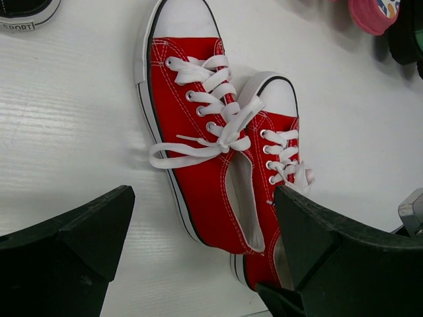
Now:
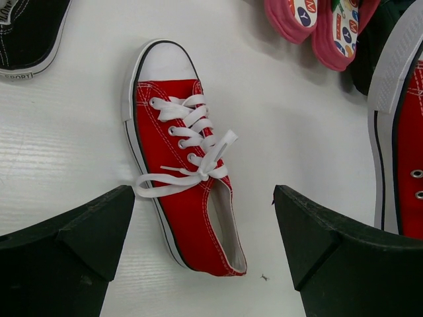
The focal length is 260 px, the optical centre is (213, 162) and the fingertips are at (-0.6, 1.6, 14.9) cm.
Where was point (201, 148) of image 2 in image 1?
[222, 117]
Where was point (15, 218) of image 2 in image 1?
[22, 186]
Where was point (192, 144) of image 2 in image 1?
[212, 111]
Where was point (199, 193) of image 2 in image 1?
[217, 166]
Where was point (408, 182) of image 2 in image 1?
out of view
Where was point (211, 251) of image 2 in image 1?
[228, 228]
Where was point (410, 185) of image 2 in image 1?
out of view
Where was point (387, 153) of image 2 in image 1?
out of view
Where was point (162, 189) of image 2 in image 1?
[177, 160]
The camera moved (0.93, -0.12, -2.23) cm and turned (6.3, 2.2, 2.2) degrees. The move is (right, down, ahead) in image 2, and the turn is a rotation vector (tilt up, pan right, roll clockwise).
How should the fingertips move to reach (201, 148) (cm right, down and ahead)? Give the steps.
In image 1: (222, 117)
Lens distortion: small
With the camera's turn undone = (222, 117) rotated by (-6.3, -2.2, -2.2) degrees = (211, 146)
Shift in x = 211 - 201 = 10 px
Pixels from centre = 211 - 213 = -2 px
Depth = (focal length · move right - pixels from centre · move ahead) / shift = (260 · 0.93 - (-2) · (-2.23)) / 10 = (241.8 - 4.46) / 10 = 237.34 / 10 = 23.7 cm
Right of the camera = (x - centre x) · depth / focal length = (201 - 213) · 23.7 / 260 = -1.1 cm
Down from the camera = (y - centre y) · depth / focal length = (148 - 162) · 23.7 / 260 = -1.3 cm
From the fingertips = (right, down, depth) - fingertips = (-1.1, -1.3, 23.7) - (-0.6, 1.6, 14.9) = (-0.5, -2.9, 8.8) cm
Would closing now pinch that exact spot? no
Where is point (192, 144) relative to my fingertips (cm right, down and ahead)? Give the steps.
In image 1: (212, 111)
Lens distortion: small
With the camera's turn undone = (212, 111) rotated by (-6.3, -2.2, -2.2) degrees = (201, 140)
Shift in x = 201 - 192 = 9 px, too small to triangulate
Depth by eye ≈ 24.5 cm
Right of the camera = (x - centre x) · depth / focal length = (192 - 213) · 24.5 / 260 = -2.0 cm
Down from the camera = (y - centre y) · depth / focal length = (144 - 162) · 24.5 / 260 = -1.7 cm
From the fingertips = (right, down, depth) - fingertips = (-2.0, -1.7, 24.5) - (-0.6, 1.6, 14.9) = (-1.4, -3.3, 9.6) cm
Would closing now pinch that exact spot? no
